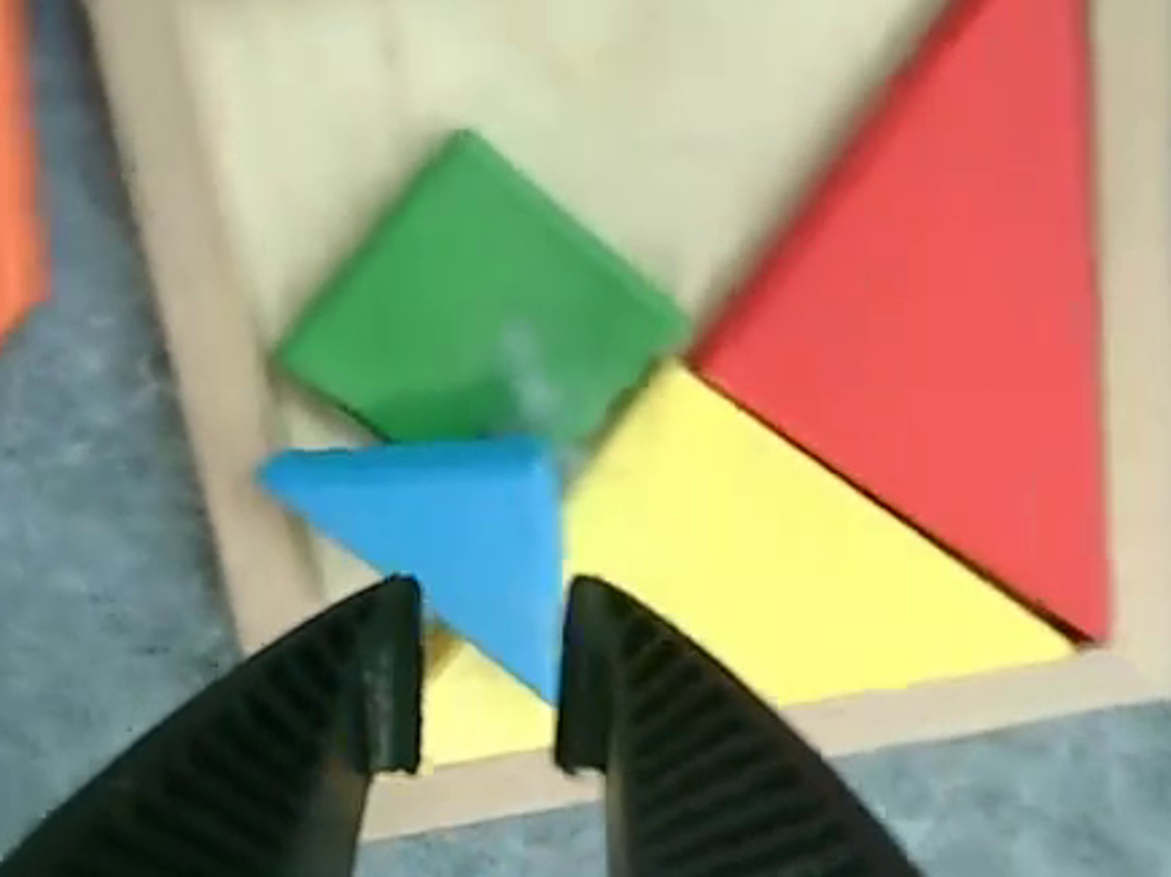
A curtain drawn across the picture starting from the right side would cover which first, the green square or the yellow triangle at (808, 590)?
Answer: the yellow triangle
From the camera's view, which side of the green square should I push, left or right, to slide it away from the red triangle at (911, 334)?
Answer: right
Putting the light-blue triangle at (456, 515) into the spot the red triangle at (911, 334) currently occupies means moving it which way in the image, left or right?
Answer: right
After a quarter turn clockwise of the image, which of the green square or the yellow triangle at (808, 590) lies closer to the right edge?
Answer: the green square
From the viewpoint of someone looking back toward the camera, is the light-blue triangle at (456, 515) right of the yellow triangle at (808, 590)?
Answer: yes
